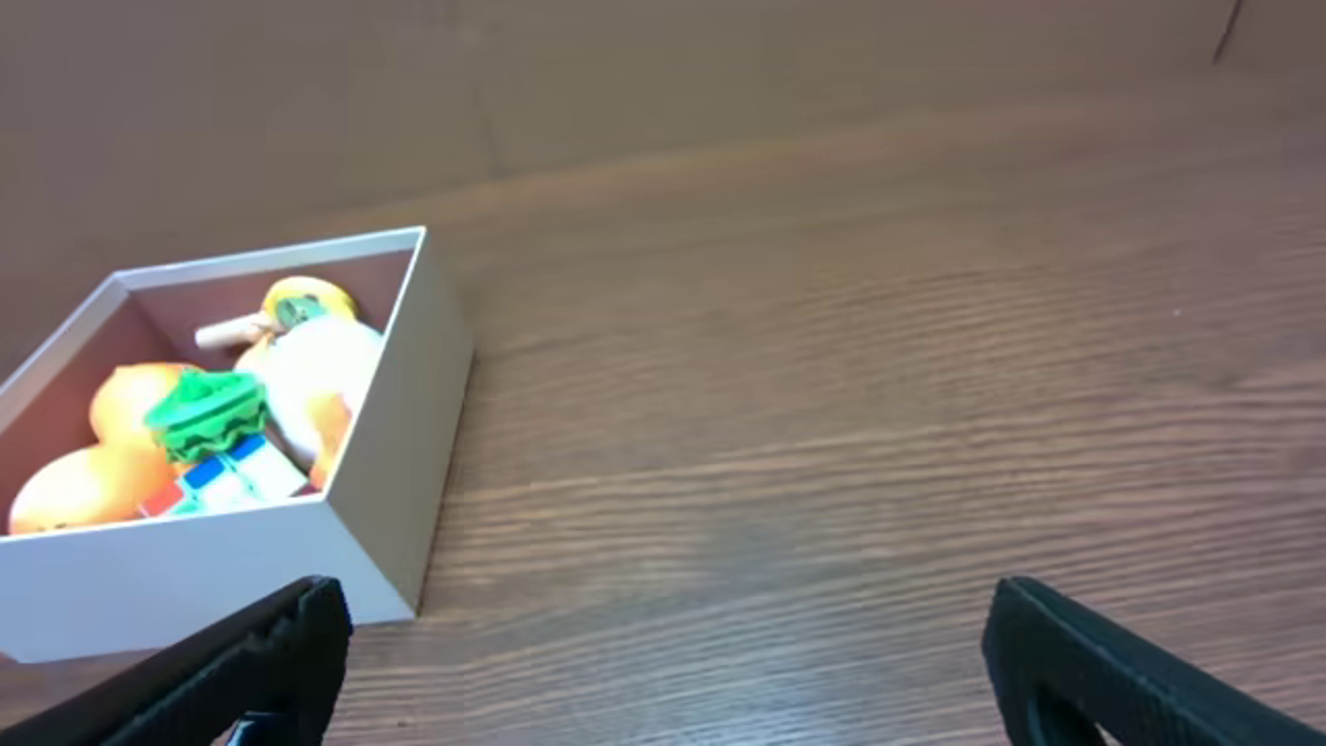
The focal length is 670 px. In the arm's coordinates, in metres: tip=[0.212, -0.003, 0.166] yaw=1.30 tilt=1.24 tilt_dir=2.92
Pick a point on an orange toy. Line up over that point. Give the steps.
Orange toy: at (90, 488)
Going straight down, the gripper lands: below the image
Offset right in the image: about -0.265 m
Offset up in the image: about 0.128 m
Image right, in the arm's axes = (cos(yaw), sin(yaw)) = (cos(1.30), sin(1.30)) = (0.267, 0.964)
Image up, in the arm's axes = (-sin(yaw), cos(yaw)) = (-0.964, 0.267)
Move = offset right * image right + offset up * image up = -0.265 * (0.267, 0.964) + 0.128 * (-0.964, 0.267) = (-0.194, -0.221) m
Target = tip + move = (0.212, -0.003) + (-0.194, -0.221) = (0.018, -0.224) m
Distance to move = sqrt((-0.194)^2 + (-0.221)^2) = 0.294 m
Lined up already (within 0.02 m)? 0.294 >= 0.02, so no
